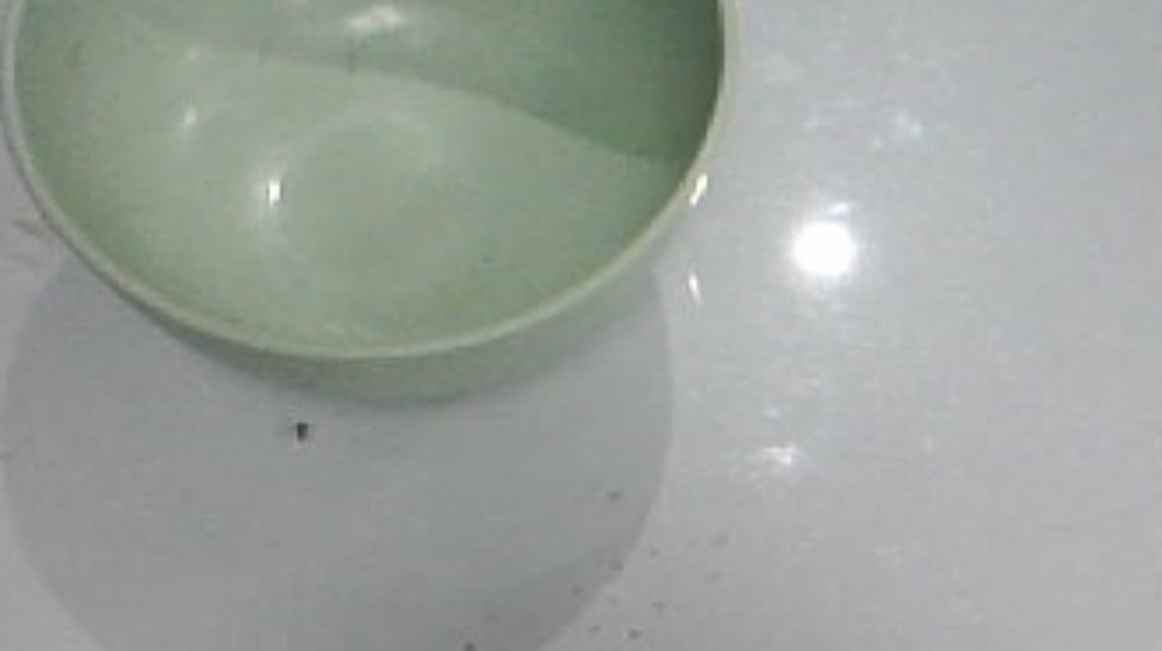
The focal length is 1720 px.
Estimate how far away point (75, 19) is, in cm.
32.4
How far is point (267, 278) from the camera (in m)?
0.356
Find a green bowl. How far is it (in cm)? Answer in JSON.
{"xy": [365, 47], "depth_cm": 36.9}
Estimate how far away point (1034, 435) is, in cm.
35.6
